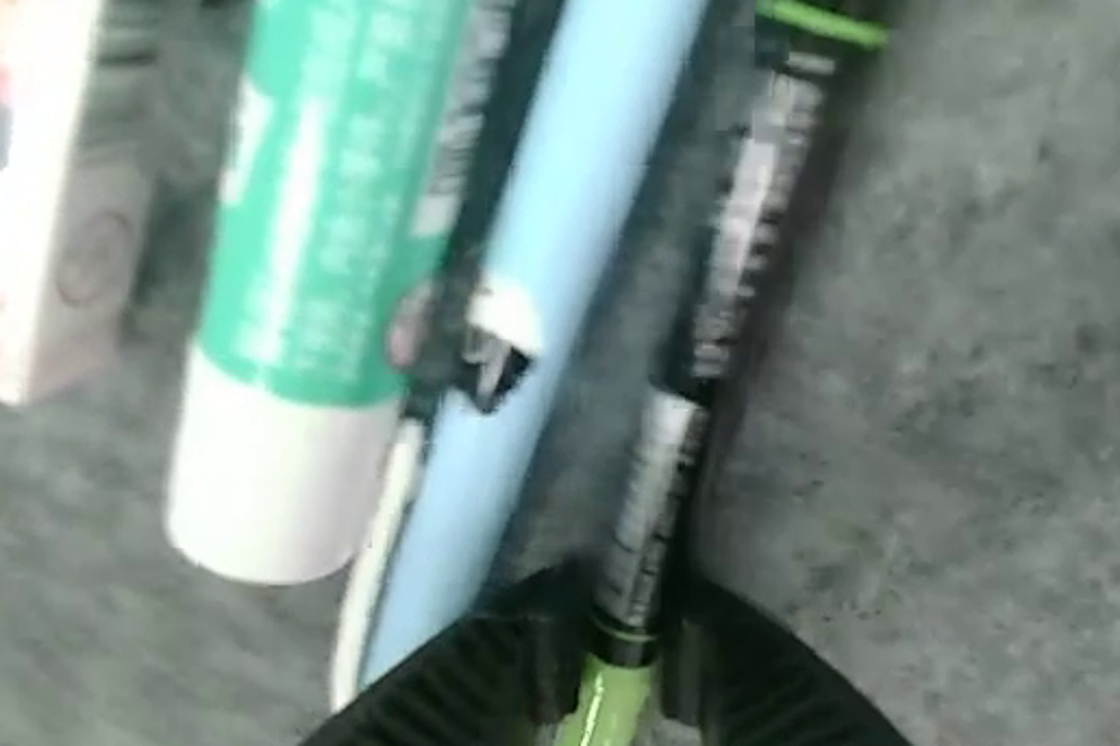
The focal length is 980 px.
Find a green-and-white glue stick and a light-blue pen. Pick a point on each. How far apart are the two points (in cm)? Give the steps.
Green-and-white glue stick: pixel (327, 207), depth ≈ 8.2 cm
Light-blue pen: pixel (588, 164), depth ≈ 8.7 cm
Gap across the image ≈ 2.2 cm
Depth gap = 8.7 − 8.2 = 0.5 cm
Straight-line distance = √(gap across the image² + depth gap²) = √(2.2² + 0.5²) = 2.3 cm
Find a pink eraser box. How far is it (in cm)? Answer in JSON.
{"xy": [20, 164], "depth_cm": 8.5}
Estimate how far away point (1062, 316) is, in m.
0.101
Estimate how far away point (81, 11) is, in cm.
7.9
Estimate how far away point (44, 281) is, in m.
0.090
